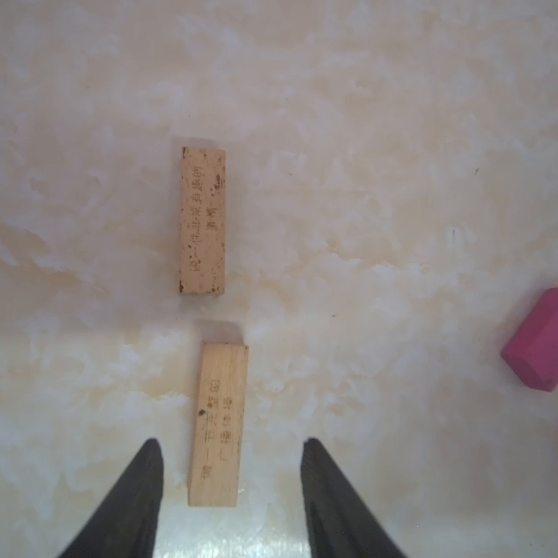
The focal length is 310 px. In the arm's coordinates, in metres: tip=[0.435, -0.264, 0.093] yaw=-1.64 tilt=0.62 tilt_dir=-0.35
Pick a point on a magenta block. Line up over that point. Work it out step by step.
Magenta block: at (549, 337)
Where the gripper would land: (208, 399)
Offset right in the picture ≈ 0.210 m
Offset up in the picture ≈ 0.027 m
Picture right, in the arm's axes = (cos(yaw), sin(yaw)) = (cos(-1.64), sin(-1.64)) = (-0.069, -0.998)
Picture up, in the arm's axes = (-sin(yaw), cos(yaw)) = (0.998, -0.069)
Move = offset right × picture right + offset up × picture up = 0.210 × (-0.069, -0.998) + 0.027 × (0.998, -0.069) = (0.012, -0.211) m
Goal = tip + move = (0.435, -0.264) + (0.012, -0.211) = (0.447, -0.475) m
Length of the move = √(0.012² + (-0.211)²) = 0.211 m
Lined up before the move (within 0.02 m)? 0.211 ≥ 0.02, so no
